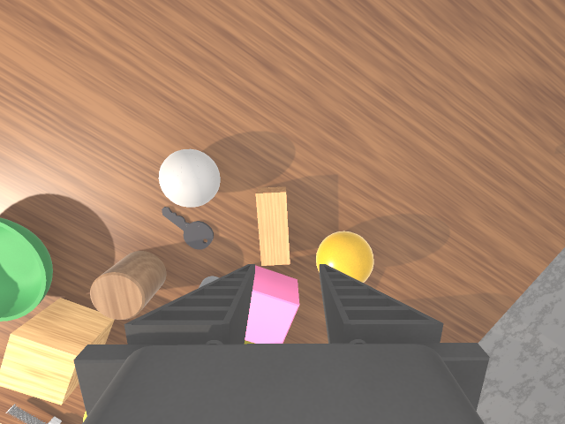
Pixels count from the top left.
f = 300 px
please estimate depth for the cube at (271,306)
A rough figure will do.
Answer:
It's about 21 centimetres away.
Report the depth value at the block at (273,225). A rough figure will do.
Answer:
It's roughly 21 centimetres from the lens.
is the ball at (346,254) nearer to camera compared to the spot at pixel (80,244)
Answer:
Yes.
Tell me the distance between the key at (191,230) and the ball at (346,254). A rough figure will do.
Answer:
Somewhere around 12 centimetres.
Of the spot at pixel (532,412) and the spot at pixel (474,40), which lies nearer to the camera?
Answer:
The spot at pixel (474,40), it seems.
